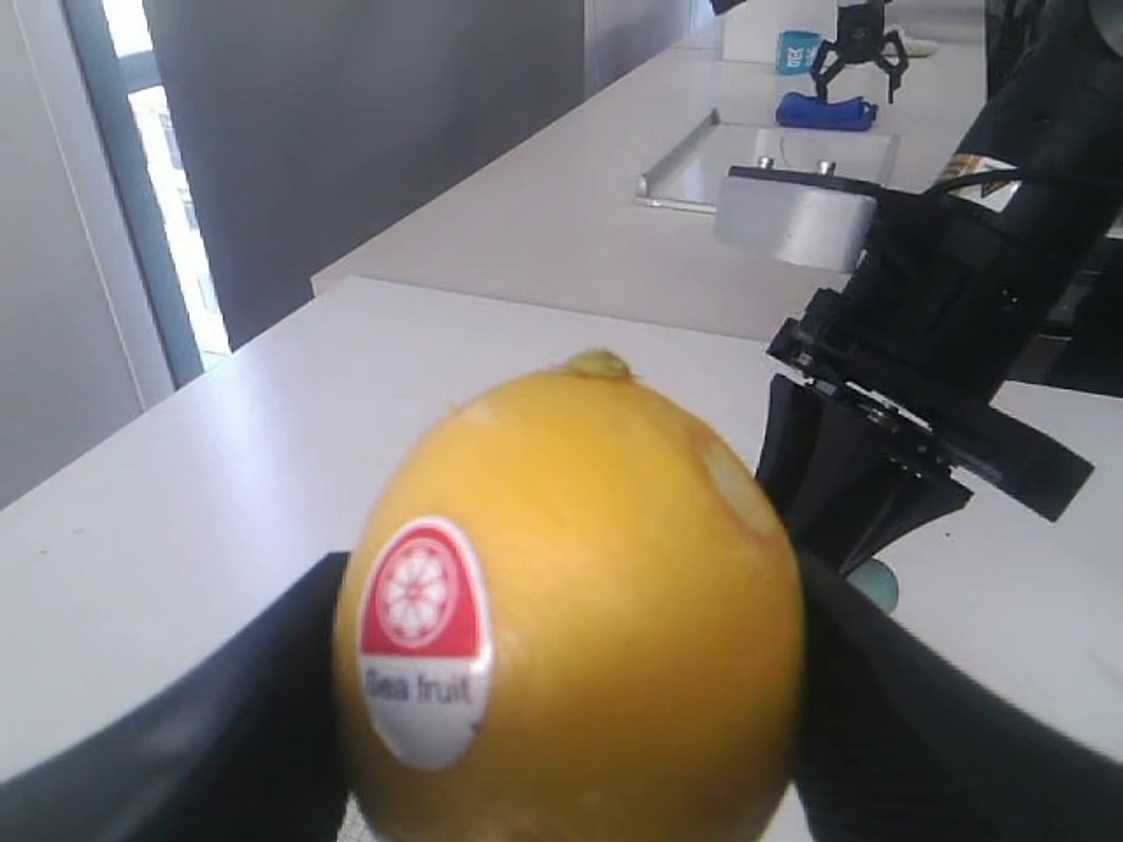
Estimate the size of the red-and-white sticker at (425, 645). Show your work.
Physical size ≈ 2.3 cm
Edge pixels: (425, 518), (425, 769)
Apparent size = 769 - 518 = 251 px
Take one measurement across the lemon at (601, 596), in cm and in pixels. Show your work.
Physical size ≈ 5.0 cm
Edge pixels: (341, 596), (801, 596)
Apparent size = 801 - 341 = 460 px
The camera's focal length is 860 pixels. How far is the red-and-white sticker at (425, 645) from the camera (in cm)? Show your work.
Depth = focal length · physical size / apparent size = 860 · 2.3 / 251 = 7.9 cm
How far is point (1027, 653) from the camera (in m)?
0.47
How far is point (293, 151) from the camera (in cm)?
116.5
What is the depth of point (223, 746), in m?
0.07
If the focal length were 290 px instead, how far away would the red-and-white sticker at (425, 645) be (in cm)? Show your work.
Depth = focal length · physical size / apparent size = 290 · 2.3 / 251 = 2.7 cm
